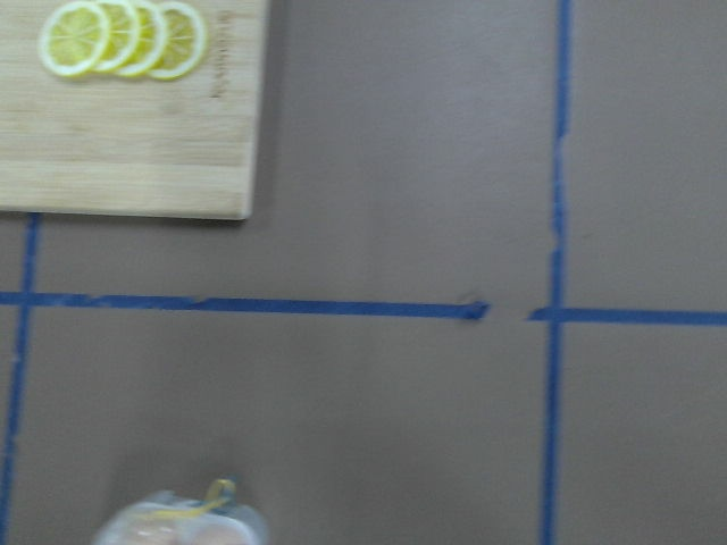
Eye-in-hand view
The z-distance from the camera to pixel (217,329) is 39 cm.
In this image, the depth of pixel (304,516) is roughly 38 cm.
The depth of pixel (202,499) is 39 cm.
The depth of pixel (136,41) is 39 cm.
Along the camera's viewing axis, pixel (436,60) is 40 cm out.
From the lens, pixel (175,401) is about 39 cm away.
